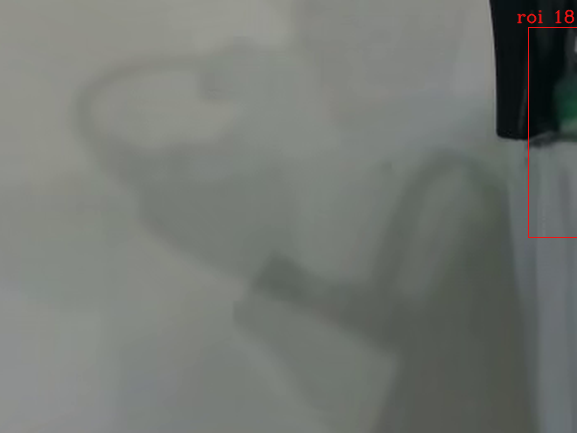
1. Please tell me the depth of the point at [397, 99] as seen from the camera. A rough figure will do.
13 inches.
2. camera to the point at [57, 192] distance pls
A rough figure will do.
Approximately 12 inches.
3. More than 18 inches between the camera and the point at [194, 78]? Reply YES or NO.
NO
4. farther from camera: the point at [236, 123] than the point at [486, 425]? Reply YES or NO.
YES
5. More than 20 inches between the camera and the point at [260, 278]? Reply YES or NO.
NO
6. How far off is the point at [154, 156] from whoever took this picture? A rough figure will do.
It's 12 inches away.
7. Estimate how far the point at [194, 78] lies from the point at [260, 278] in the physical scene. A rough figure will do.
They're about 3 inches apart.
